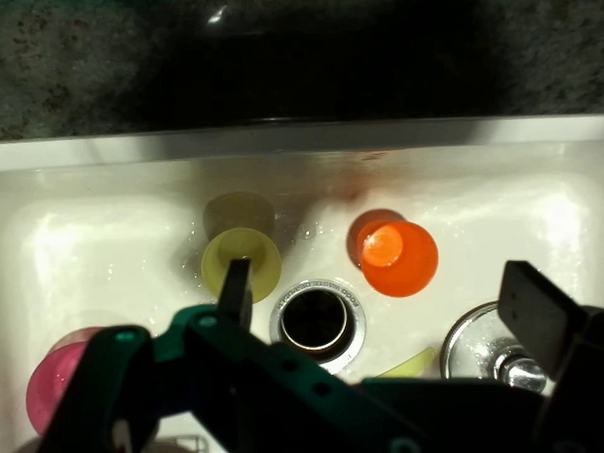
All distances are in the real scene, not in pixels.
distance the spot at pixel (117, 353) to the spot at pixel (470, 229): 498 mm.
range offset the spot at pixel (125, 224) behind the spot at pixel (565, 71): 196 mm.
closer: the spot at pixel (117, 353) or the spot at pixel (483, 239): The spot at pixel (117, 353).
